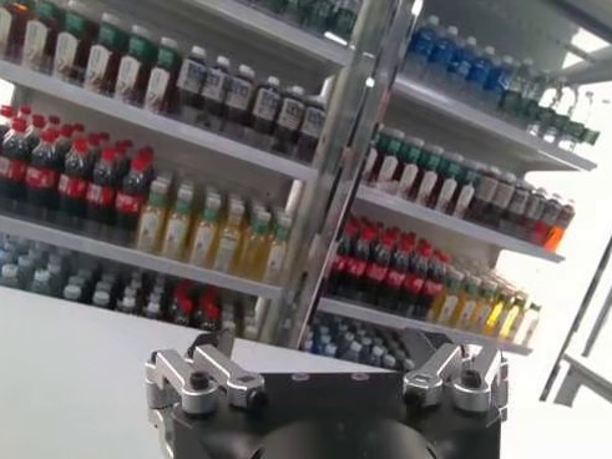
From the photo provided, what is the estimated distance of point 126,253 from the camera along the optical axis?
1071 mm

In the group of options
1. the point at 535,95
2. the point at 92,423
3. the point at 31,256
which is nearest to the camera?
the point at 92,423

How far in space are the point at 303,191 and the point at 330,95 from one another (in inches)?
13.40

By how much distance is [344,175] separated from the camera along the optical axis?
3.554 feet

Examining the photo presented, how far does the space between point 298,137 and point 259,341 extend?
61.9 centimetres

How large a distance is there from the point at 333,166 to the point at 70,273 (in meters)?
0.818

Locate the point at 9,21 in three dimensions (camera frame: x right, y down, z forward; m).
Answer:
(-0.704, -0.492, 0.960)

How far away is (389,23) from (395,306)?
836mm

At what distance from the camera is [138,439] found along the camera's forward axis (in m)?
0.380

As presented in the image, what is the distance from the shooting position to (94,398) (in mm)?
411

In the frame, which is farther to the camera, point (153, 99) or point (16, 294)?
point (153, 99)

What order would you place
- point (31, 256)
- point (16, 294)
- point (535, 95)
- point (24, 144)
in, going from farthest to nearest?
point (535, 95) → point (31, 256) → point (24, 144) → point (16, 294)

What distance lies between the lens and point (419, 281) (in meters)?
1.348

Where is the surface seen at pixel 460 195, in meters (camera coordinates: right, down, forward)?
(0.508, -0.112, 1.364)

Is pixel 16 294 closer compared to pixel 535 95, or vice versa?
pixel 16 294

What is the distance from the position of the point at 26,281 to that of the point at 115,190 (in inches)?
13.30

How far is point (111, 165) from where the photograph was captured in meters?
1.059

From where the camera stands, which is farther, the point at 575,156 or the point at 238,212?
the point at 575,156

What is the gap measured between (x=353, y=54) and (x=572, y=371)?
1.216 metres

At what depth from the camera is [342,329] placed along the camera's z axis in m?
1.425

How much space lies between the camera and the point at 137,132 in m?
1.326

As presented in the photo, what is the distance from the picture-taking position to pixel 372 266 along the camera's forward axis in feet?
4.278

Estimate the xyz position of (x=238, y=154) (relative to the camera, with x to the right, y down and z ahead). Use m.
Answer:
(-0.181, -0.202, 1.108)
